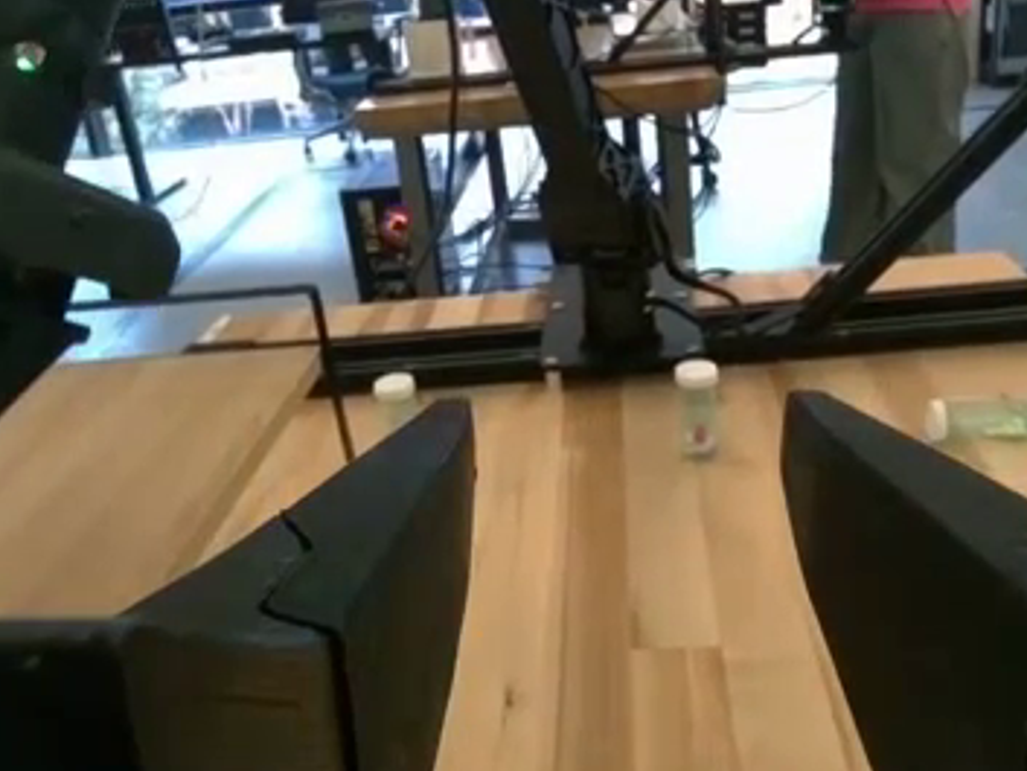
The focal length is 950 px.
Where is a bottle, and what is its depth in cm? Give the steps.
Location: (693, 376)
Edge pixels: (698, 362), (698, 458)
Size in pixels = 458 - 362 = 96 px
Actual size: about 6.6 cm
Depth = focal length * actual size / size in pixels = 950 * 6.6 / 96 = 65.3 cm
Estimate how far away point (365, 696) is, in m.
0.065
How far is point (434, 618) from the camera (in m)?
0.085
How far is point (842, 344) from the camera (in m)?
0.726
